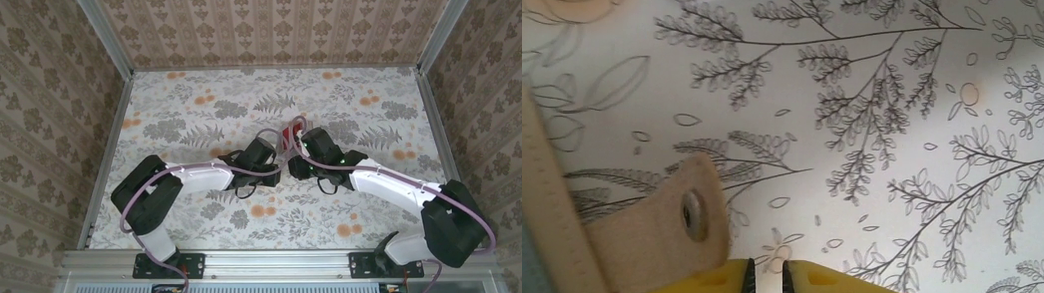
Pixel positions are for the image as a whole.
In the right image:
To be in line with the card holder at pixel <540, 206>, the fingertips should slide 5.7 cm left.
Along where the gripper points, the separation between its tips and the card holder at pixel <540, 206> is 0.9 cm.
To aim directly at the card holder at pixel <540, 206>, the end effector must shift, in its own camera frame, up.
